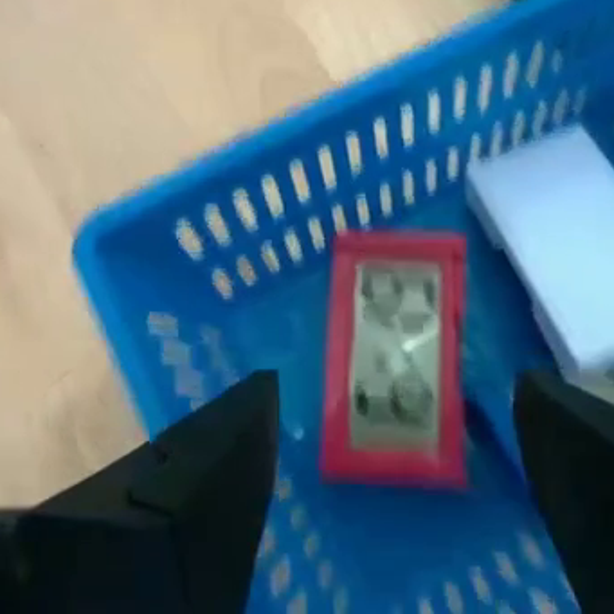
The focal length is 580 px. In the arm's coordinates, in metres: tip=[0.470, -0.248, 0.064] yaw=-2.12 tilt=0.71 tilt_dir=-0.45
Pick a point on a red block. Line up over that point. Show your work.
Red block: at (393, 355)
Spot straight below the gripper: (394, 409)
Error right in the picture ~ 0.000 m
Error up in the picture ~ 0.013 m
Picture right, in the arm's axes = (cos(yaw), sin(yaw)) = (cos(-2.12), sin(-2.12)) = (-0.522, -0.853)
Picture up, in the arm's axes = (-sin(yaw), cos(yaw)) = (0.853, -0.522)
Move = error right * picture right + error up * picture up = 0.000 * (-0.522, -0.853) + 0.013 * (0.853, -0.522) = (0.011, -0.007) m
New position = tip + move = (0.470, -0.248) + (0.011, -0.007) = (0.481, -0.255) m
Length of the move = sqrt(0.011**2 + (-0.007)**2) = 0.013 m
Lined up to begin with (within 0.02 m)? 0.013 < 0.02, so yes
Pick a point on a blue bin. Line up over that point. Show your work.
Blue bin: at (211, 254)
Spot straight below the gripper: (394, 409)
Error right in the picture ~ -0.041 m
Error up in the picture ~ 0.035 m
Picture right, in the arm's axes = (cos(yaw), sin(yaw)) = (cos(-2.12), sin(-2.12)) = (-0.522, -0.853)
Picture up, in the arm's axes = (-sin(yaw), cos(yaw)) = (0.853, -0.522)
Move = error right * picture right + error up * picture up = -0.041 * (-0.522, -0.853) + 0.035 * (0.853, -0.522) = (0.051, 0.017) m
New position = tip + move = (0.470, -0.248) + (0.051, 0.017) = (0.521, -0.231) m
Length of the move = sqrt(0.051**2 + 0.017**2) = 0.054 m
Lined up to begin with (within 0.02 m)? 0.054 >= 0.02, so no
